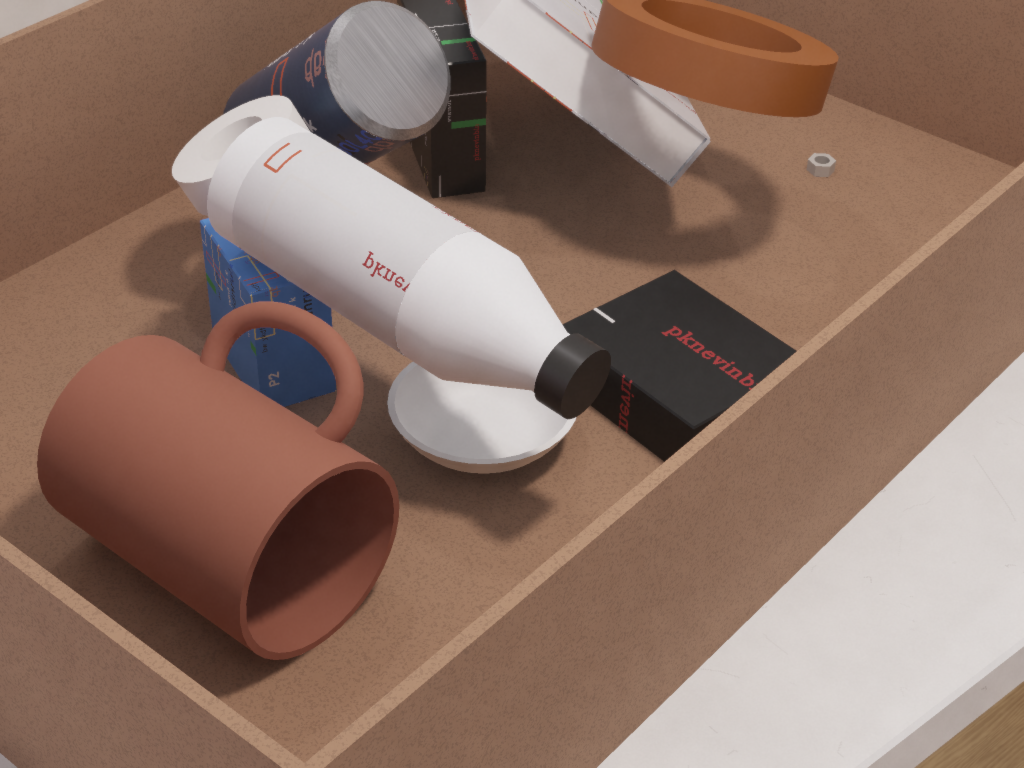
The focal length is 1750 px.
A straight line from the box @ (463, 120) to the nut @ (821, 165) would be 8 inches long.
The range from the camera to the book @ (589, 80) is 32 inches.
The distance from the camera to the nut @ (821, 165) comes out to 36 inches.
In camera coordinates, the box @ (463, 120) has a depth of 34 inches.
Pixel (68, 230) sits 34 inches from the camera.
The camera depth at pixel (519, 142) is 37 inches.
The z-distance from the camera to pixel (682, 485) is 23 inches.
Along the camera's viewing axis, pixel (200, 186) is 30 inches out.
